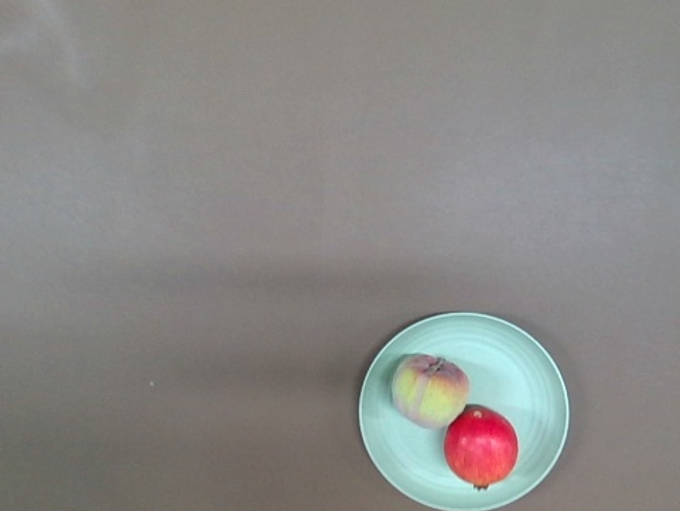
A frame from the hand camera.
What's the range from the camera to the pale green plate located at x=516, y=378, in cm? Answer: about 59.4 cm
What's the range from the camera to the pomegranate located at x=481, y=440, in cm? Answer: about 54.7 cm
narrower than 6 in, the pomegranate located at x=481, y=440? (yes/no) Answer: yes
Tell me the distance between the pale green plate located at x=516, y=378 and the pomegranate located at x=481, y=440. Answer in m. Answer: about 0.088 m
